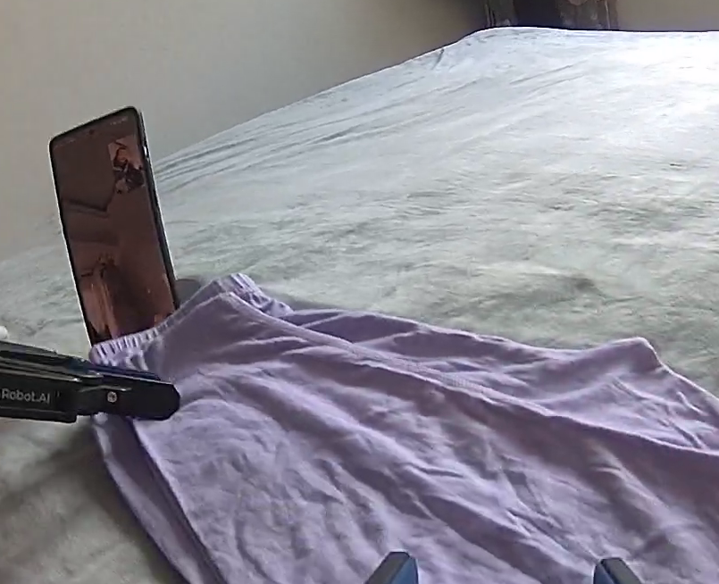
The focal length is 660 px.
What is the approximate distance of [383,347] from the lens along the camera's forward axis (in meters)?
0.32

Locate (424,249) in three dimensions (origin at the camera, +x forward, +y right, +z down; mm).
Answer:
(450, 43, -29)

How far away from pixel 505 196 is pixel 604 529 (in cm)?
36.3

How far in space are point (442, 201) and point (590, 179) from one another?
0.12 m

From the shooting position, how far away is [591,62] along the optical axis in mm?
1117

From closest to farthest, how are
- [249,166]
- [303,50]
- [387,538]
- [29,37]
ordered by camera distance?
1. [387,538]
2. [249,166]
3. [29,37]
4. [303,50]

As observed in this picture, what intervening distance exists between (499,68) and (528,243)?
937 millimetres

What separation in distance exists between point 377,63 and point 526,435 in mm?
2320

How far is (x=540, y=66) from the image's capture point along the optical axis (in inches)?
46.00

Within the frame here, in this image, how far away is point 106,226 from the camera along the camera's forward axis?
0.46m

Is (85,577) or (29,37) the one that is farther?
(29,37)

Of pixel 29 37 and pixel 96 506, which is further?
pixel 29 37

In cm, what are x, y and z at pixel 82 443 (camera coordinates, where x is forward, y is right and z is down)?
(34.8, -16.0, 7.8)

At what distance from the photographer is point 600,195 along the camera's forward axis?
46.4 centimetres

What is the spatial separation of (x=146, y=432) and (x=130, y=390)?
0.071 feet

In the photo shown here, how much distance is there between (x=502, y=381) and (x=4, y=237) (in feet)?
5.33

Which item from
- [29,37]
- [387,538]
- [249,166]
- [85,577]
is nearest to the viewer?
[387,538]

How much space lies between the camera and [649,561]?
0.546ft

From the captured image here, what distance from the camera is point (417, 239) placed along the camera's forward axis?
47.2 centimetres

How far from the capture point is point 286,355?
13.15 inches

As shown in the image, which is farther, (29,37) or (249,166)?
(29,37)

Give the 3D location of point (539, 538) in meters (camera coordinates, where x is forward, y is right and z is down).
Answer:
(0.188, 0.054, 0.075)

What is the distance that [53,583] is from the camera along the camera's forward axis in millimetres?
243
